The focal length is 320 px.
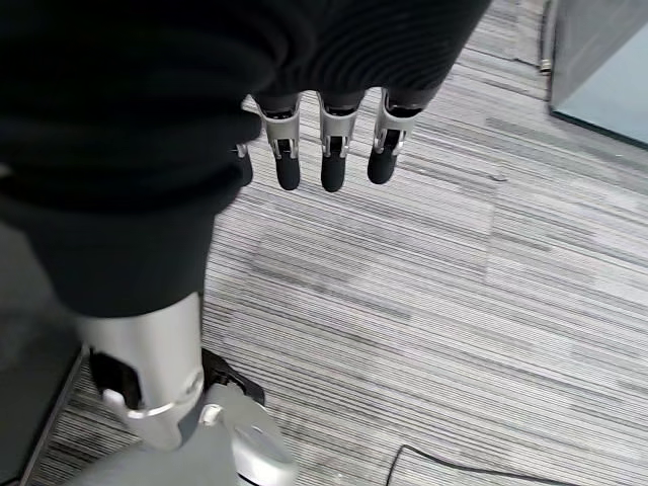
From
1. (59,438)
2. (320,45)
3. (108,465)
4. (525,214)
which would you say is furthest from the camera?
(525,214)

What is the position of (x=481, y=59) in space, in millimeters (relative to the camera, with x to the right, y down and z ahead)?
(430, -497, 799)

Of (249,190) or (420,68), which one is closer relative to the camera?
(420,68)

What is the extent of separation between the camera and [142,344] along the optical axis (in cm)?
8.3

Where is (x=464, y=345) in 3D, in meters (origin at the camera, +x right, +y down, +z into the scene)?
(0.288, 0.163, 0.596)

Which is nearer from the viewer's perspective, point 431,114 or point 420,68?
point 420,68

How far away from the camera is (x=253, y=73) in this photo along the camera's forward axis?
6.3 centimetres

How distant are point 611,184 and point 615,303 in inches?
11.05

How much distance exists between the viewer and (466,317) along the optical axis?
61.2 cm

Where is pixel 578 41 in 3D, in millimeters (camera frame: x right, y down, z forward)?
(613, -494, 718)

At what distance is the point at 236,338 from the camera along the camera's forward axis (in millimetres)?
569

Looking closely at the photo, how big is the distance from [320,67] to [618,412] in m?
0.826

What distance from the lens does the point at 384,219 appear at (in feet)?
2.163

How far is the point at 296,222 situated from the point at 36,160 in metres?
0.597

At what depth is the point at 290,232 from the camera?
63.5 cm

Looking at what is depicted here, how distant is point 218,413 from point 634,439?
747mm

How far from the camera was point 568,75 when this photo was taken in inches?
28.74

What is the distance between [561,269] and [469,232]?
0.200m

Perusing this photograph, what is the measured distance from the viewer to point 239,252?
24.27 inches

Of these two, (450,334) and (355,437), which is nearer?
(355,437)

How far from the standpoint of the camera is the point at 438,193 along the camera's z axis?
2.255 feet

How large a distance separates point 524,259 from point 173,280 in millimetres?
753

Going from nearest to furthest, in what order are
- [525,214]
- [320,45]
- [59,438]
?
[320,45] → [59,438] → [525,214]
